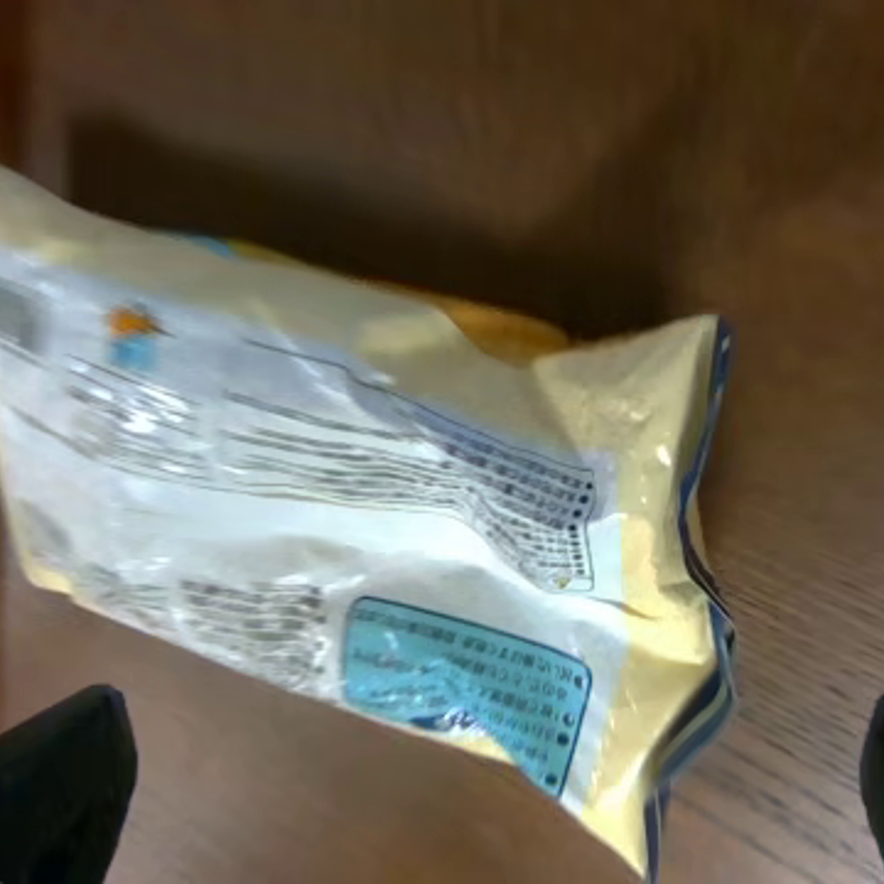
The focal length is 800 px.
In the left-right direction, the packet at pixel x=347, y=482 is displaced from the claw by 3.1cm left.
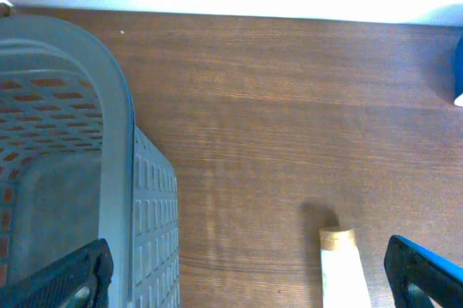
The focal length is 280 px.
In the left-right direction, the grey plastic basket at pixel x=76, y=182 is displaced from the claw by 27.1cm left.
